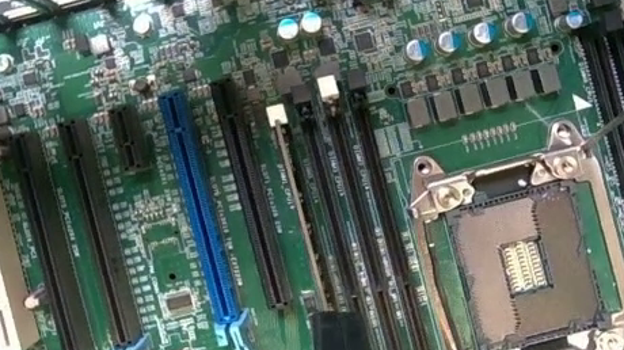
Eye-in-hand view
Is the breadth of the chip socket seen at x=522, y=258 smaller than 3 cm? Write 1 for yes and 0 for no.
0
